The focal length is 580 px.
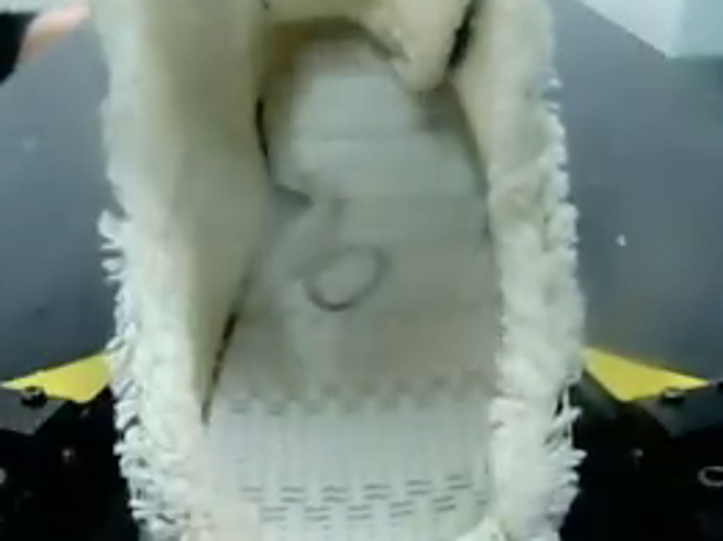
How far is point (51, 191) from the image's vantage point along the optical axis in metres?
0.194

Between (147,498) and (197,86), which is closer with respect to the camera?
(147,498)

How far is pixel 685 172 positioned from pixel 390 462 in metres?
0.171

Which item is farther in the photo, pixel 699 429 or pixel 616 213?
pixel 616 213

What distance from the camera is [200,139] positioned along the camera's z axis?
11.0 centimetres

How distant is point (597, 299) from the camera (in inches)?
6.02

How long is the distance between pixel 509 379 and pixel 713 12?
1.017 feet

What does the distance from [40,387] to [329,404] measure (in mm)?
53

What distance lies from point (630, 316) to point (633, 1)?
0.897 feet

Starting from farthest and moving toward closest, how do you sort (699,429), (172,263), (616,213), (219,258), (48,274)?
1. (616,213)
2. (48,274)
3. (219,258)
4. (172,263)
5. (699,429)

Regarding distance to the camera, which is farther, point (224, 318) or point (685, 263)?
point (685, 263)

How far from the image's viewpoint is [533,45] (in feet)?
0.294

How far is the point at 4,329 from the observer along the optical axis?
141 millimetres

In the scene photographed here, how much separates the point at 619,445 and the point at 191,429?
0.068m

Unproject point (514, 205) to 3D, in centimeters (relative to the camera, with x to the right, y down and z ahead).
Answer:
(2.3, -0.9, 8.7)

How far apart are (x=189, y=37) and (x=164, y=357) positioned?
0.064m

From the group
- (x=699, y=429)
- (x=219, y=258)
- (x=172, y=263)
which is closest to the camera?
(x=699, y=429)

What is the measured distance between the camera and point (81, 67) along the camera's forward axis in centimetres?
29.7

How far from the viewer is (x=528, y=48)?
8.9cm

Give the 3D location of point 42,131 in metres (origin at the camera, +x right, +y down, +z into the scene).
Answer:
(-0.145, -0.057, 0.233)

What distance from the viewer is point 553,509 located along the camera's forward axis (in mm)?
77

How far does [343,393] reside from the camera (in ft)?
0.367

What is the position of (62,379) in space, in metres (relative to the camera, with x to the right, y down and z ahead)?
(-0.054, 0.022, 0.097)
